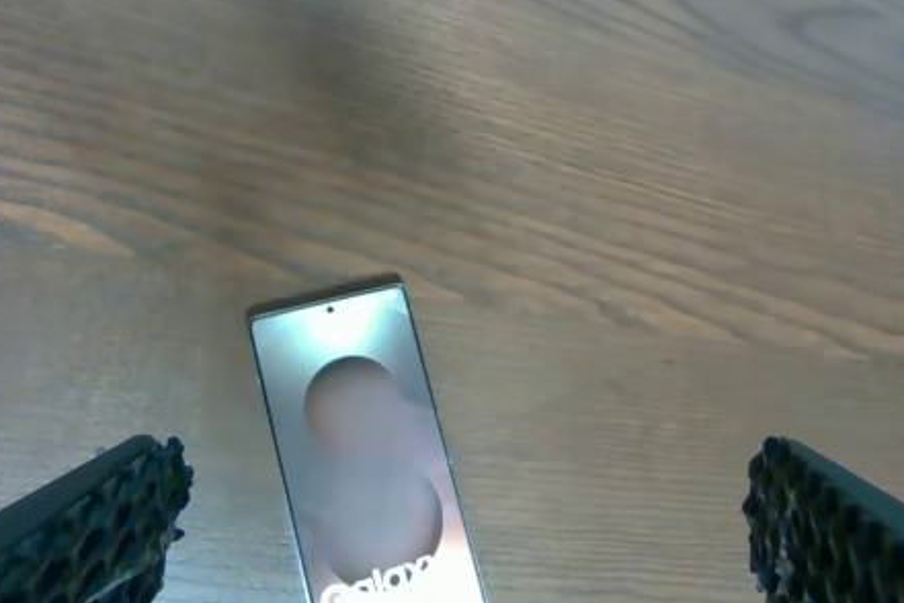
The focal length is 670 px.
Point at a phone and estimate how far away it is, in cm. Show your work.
Location: (384, 546)
Edges: (283, 477), (441, 440)
Span in the image = √((441 - 283)² + (477 - 440)²) = 162 px
Physical span ≈ 7.4 cm
Depth = focal length · physical span / span in the image = 670 · 7.4 / 162 = 30.6 cm
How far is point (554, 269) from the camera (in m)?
0.375
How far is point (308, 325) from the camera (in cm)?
31.1
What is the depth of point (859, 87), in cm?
51.1
